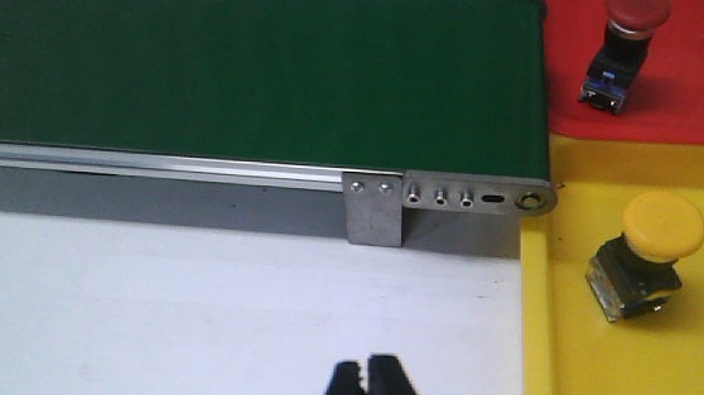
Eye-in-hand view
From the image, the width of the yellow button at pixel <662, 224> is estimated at 0.036 m.
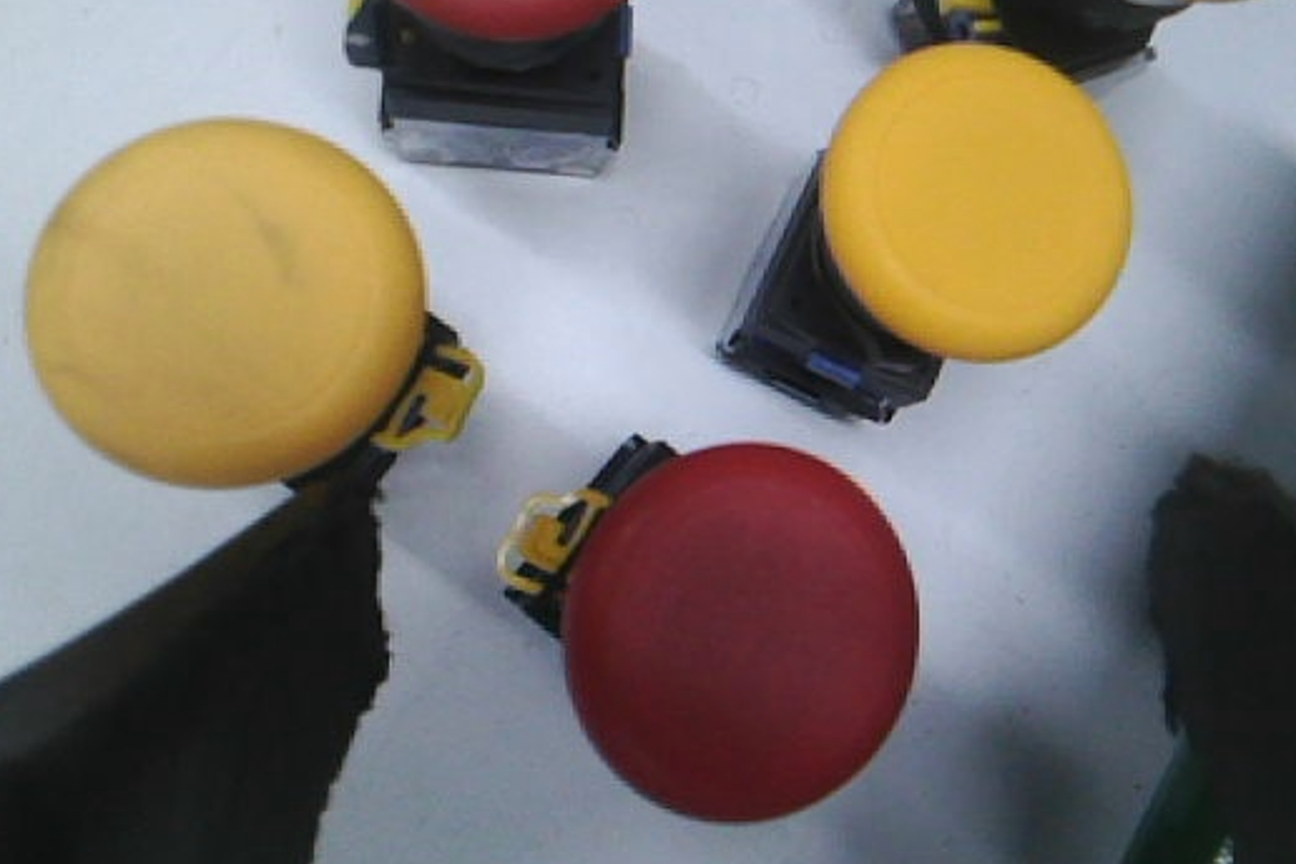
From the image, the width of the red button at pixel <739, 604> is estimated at 0.037 m.
